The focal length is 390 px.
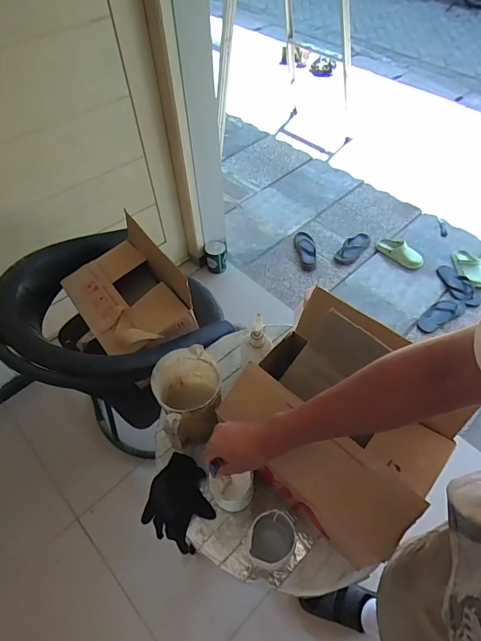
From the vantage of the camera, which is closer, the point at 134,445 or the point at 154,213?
the point at 134,445

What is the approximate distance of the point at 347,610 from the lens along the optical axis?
1.177 m

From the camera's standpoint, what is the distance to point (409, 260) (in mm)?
2103

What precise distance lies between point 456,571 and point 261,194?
2.394 metres

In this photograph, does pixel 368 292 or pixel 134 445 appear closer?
pixel 134 445

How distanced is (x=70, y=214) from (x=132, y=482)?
1019 mm

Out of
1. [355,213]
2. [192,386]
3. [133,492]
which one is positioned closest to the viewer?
[192,386]

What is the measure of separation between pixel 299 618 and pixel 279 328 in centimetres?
89.6

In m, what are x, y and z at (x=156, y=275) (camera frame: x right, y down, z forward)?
(-0.261, -0.138, 1.197)

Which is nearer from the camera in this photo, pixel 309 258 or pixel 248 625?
pixel 248 625

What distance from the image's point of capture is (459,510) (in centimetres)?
48.6

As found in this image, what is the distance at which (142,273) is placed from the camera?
117.7 cm

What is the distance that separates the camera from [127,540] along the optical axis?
1306 mm

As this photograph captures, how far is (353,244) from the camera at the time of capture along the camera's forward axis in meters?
2.170

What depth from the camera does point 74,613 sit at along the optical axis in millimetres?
1325

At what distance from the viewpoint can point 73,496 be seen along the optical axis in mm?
1495

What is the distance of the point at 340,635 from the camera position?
1150 mm

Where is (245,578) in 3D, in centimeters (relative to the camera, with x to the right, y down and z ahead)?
(1.0, 49.4, 74.2)

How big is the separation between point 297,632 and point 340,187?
7.563ft

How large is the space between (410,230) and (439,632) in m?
2.166

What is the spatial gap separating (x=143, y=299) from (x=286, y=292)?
1.057m

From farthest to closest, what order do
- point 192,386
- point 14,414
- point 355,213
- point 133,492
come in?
point 355,213 > point 14,414 > point 133,492 > point 192,386

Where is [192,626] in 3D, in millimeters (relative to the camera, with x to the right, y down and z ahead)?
(-149, 938, 1191)
